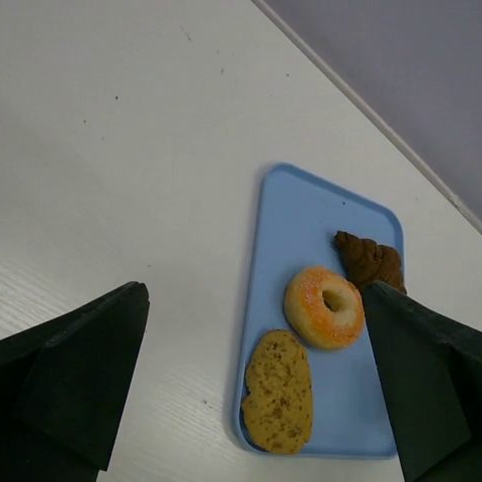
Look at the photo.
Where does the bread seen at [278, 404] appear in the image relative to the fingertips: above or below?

below

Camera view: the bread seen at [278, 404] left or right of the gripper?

right

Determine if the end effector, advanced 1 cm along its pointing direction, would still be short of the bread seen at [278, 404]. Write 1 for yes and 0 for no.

1

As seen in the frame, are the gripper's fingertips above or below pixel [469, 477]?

above

